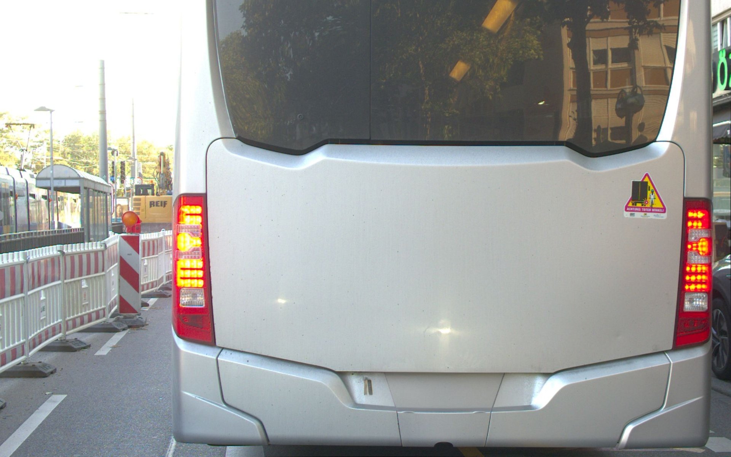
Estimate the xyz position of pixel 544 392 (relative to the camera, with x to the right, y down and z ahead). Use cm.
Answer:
(82, 76, 591)

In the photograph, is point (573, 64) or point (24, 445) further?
point (24, 445)

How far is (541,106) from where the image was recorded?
229 inches

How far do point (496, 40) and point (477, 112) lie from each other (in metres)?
0.34

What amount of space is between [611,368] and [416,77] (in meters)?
1.55

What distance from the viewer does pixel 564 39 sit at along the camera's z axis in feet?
19.2

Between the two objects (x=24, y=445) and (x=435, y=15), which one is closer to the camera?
(x=435, y=15)

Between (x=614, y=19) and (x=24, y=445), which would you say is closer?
(x=614, y=19)

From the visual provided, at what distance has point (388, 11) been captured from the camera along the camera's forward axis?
5859 millimetres

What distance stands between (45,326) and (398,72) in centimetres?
749

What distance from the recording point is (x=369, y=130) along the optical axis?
587 cm

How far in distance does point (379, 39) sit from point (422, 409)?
165cm

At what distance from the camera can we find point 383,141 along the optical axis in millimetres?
5857

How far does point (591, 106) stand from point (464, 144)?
0.59 metres

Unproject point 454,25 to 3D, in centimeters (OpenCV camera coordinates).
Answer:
(41, -88, 586)

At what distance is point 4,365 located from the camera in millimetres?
10516

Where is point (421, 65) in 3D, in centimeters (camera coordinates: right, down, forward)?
(26, -70, 582)

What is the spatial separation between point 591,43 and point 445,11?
2.20ft

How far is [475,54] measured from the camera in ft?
19.3

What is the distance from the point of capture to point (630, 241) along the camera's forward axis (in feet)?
19.1

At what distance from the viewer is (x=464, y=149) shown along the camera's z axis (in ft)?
19.1
